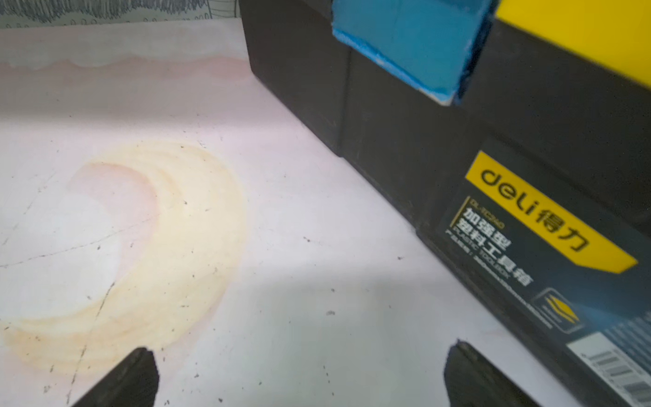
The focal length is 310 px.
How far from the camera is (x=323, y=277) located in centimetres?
18.3

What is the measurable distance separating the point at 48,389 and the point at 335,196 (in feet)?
0.59

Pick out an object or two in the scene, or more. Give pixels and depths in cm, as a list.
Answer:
- toolbox [627, 6]: 6.6 cm

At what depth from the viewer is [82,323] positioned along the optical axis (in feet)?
0.52

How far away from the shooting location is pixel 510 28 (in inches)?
3.30

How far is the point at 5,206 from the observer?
0.634 ft

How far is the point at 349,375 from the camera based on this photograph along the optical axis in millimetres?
158

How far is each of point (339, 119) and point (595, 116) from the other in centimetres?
13.2

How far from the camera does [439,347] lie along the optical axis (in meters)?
0.17

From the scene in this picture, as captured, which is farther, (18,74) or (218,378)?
(18,74)

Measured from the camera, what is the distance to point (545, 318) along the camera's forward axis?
143 millimetres

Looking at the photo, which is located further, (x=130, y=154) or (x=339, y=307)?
(x=130, y=154)

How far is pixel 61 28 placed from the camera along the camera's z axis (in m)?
0.32

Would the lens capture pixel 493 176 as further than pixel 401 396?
No

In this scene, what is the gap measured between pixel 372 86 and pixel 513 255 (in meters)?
0.09

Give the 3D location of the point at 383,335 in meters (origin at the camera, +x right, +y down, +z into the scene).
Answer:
(0.029, 0.063, 0.169)

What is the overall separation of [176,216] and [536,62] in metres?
0.19

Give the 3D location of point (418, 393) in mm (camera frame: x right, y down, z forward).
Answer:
(42, 82, 156)
